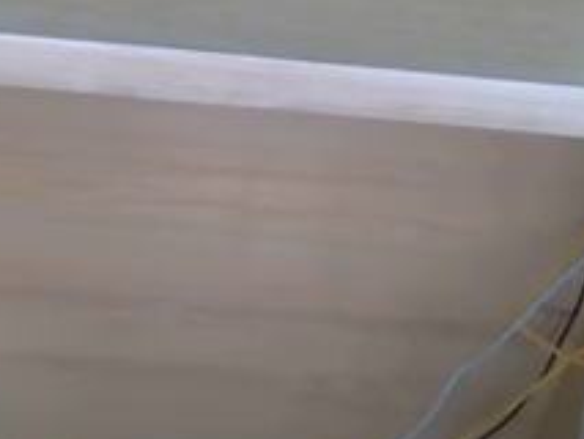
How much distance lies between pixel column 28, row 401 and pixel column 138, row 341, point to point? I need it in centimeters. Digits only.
18.5

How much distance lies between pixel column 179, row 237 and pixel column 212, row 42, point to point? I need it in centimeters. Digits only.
64.8

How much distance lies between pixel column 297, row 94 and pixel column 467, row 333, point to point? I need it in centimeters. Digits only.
77.8

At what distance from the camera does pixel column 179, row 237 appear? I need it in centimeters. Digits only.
90.3

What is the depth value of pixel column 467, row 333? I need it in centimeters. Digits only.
100.8

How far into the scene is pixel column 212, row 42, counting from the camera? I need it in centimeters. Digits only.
26.5

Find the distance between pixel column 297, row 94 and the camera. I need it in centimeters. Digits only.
27.0

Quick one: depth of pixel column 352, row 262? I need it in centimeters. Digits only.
93.5

